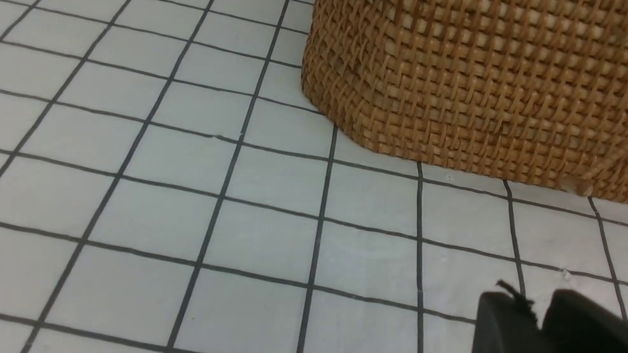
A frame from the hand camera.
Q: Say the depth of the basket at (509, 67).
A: About 10.2 inches
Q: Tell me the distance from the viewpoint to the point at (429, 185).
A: About 11.4 inches
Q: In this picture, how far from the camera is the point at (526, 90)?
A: About 10.5 inches
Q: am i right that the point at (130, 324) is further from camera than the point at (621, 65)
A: No
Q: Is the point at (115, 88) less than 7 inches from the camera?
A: No
